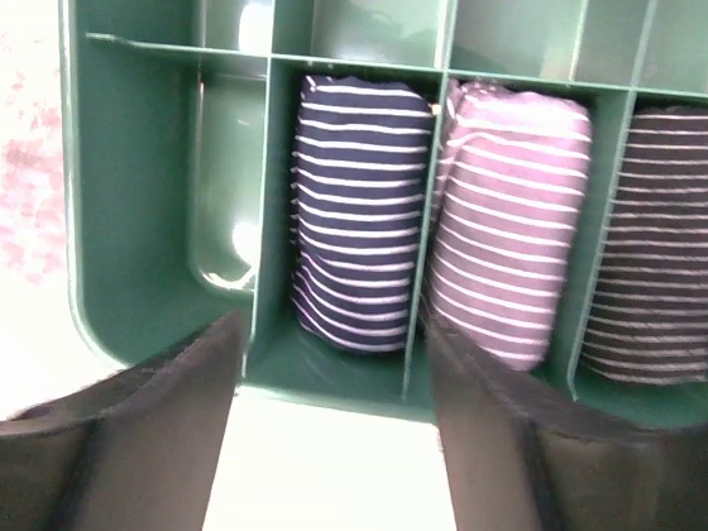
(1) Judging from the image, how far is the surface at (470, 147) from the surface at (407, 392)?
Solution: About 9.1 cm.
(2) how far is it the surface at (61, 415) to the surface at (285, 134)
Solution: About 13.5 cm.
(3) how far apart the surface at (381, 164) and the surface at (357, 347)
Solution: About 7.1 cm.
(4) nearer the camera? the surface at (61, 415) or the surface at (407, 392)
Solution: The surface at (61, 415).
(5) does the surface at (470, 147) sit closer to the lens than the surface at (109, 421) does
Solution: No.
